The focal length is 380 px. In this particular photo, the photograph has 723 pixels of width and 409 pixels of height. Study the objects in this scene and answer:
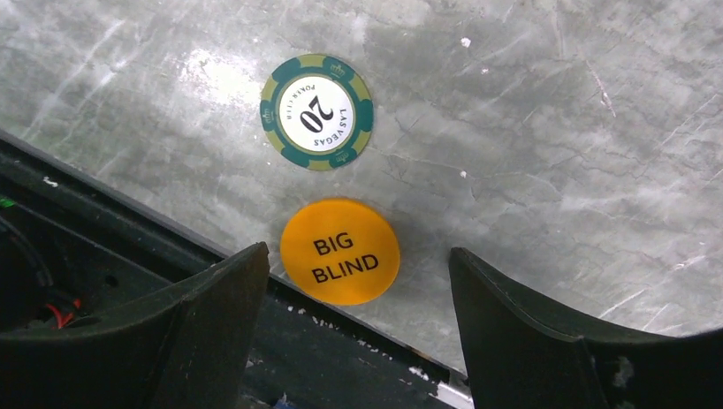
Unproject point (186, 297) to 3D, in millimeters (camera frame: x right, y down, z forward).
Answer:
(-41, 22, 91)

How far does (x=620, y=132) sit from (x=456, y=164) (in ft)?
0.18

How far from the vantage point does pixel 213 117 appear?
0.465 feet

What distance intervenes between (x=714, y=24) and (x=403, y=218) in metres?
0.11

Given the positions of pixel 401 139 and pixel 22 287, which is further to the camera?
pixel 22 287

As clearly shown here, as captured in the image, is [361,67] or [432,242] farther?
[432,242]

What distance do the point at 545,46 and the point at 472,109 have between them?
0.03 meters

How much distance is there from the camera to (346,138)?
13.6 cm

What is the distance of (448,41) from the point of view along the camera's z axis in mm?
121

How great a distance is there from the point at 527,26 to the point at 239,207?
0.399 feet

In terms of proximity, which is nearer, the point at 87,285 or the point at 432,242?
the point at 432,242

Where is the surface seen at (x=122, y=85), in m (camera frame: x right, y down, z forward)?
(-0.087, -0.044, 0.141)

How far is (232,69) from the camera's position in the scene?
0.13 meters

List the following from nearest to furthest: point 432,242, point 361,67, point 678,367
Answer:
point 678,367
point 361,67
point 432,242

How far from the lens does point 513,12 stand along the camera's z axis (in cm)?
11.5

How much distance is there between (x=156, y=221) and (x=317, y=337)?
8.8 cm

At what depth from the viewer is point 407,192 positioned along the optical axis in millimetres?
144

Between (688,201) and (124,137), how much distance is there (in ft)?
0.69

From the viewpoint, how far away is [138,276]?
0.17 m

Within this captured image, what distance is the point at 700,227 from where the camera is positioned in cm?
13.5

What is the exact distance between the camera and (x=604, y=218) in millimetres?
139

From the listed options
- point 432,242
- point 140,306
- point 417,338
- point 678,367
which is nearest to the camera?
point 678,367

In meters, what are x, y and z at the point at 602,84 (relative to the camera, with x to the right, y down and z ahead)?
(0.078, -0.039, 0.120)
